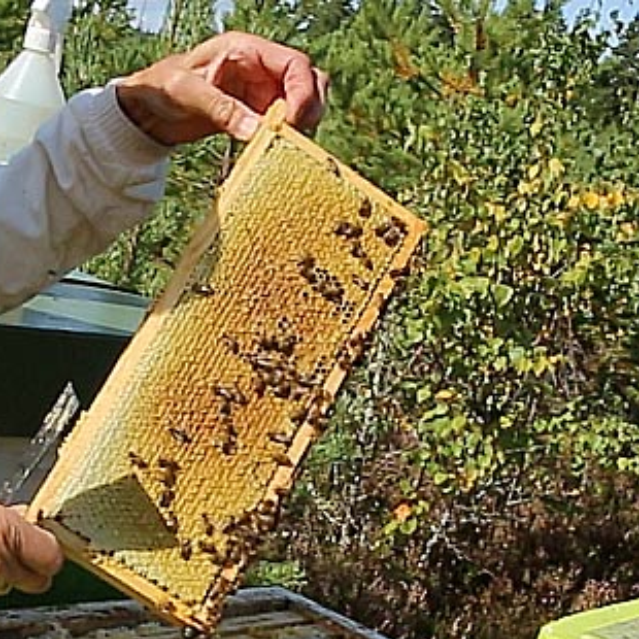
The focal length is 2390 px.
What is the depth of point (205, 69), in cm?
183.1
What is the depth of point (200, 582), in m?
1.629
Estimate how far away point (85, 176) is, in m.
1.885
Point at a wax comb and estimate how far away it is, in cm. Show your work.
Position in the image: (229, 380)
Edge pixels: (118, 586), (341, 165)
Apparent span = sqrt((341 - 118)^2 + (586 - 165)^2) = 476 px
True span ≈ 33.0 cm
Depth = focal length * true span / apparent span = 2390 * 33.0 / 476 = 165.7 cm
